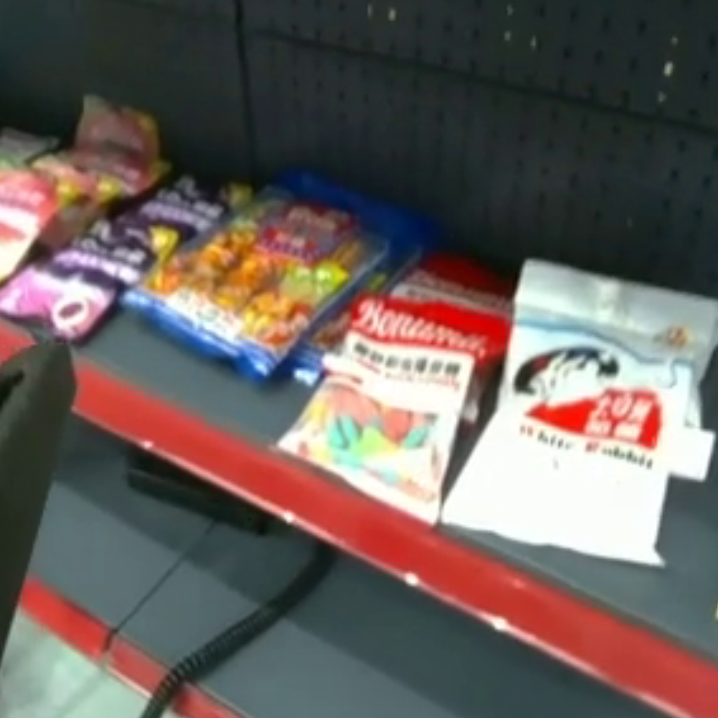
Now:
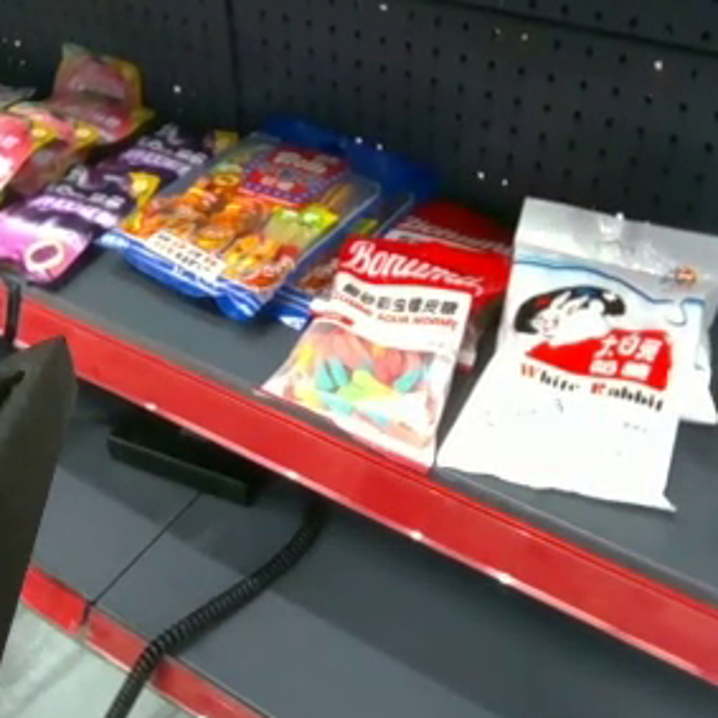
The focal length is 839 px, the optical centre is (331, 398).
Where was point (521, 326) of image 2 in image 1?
[521, 386]
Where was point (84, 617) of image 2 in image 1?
[107, 644]
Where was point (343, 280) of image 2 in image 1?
[354, 339]
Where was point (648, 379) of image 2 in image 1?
[639, 439]
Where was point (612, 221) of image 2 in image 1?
[608, 282]
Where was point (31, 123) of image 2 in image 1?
[56, 179]
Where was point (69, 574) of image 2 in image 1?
[92, 602]
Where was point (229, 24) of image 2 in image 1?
[243, 84]
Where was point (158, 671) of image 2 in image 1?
[178, 696]
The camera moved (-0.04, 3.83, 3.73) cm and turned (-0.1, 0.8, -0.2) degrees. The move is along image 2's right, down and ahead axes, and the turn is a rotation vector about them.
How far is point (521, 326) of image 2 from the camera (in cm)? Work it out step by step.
Match in image 1: (521, 386)
Lens distortion: small
With the camera's turn undone = (521, 386) rotated by (0.1, -0.8, 0.2) degrees = (509, 385)
Parallax in y = 385 - 326 = 59 px
Pixels from centre = 385 - 398 = -13 px
Depth = (focal length * move down - pixels from centre * move ahead) / parallax = (839 * 3.83 - (-13) * 3.73) / 59 = (3213.37 - (-48.49)) / 59 = 3261.86 / 59 = 55.3 cm
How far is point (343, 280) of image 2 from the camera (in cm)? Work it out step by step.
Match in image 1: (354, 339)
Lens distortion: small
With the camera's turn undone = (354, 339) rotated by (0.1, -0.8, 0.2) degrees = (342, 338)
Parallax in y = 338 - 280 = 58 px
Pixels from centre = 338 - 398 = -60 px
Depth = (focal length * move down - pixels from centre * move ahead) / parallax = (839 * 3.83 - (-60) * 3.73) / 58 = (3213.37 - (-223.8)) / 58 = 3437.17 / 58 = 59.3 cm
